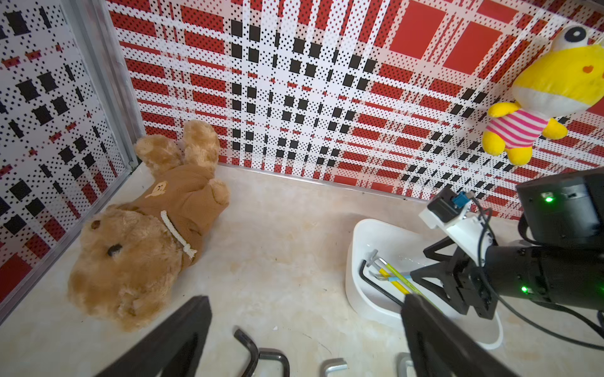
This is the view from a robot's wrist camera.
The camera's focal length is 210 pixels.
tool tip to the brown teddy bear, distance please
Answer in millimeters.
258 mm.

